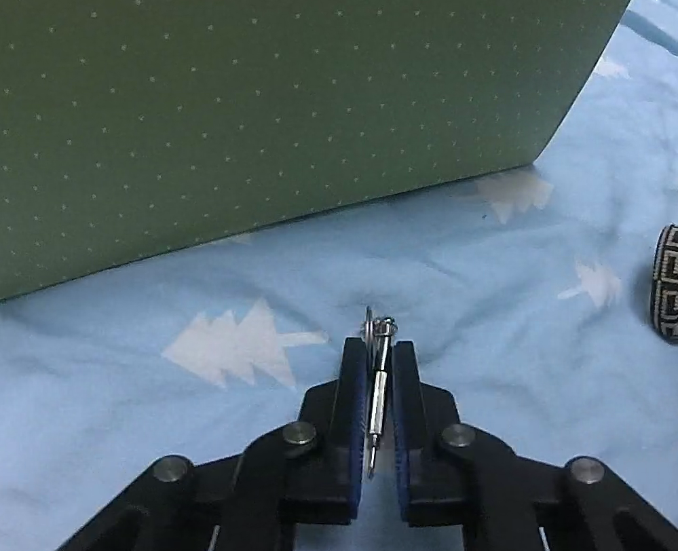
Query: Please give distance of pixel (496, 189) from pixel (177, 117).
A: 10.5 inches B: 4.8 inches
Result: B
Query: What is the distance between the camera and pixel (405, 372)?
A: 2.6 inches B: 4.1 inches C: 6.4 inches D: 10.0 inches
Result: B
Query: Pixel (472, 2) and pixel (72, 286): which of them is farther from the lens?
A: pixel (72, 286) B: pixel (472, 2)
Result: A
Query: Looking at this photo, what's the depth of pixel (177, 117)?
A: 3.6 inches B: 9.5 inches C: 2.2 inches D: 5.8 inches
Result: A
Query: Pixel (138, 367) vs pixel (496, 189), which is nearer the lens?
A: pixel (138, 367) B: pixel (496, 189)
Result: A
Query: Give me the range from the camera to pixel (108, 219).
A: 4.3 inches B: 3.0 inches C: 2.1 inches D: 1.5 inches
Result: A
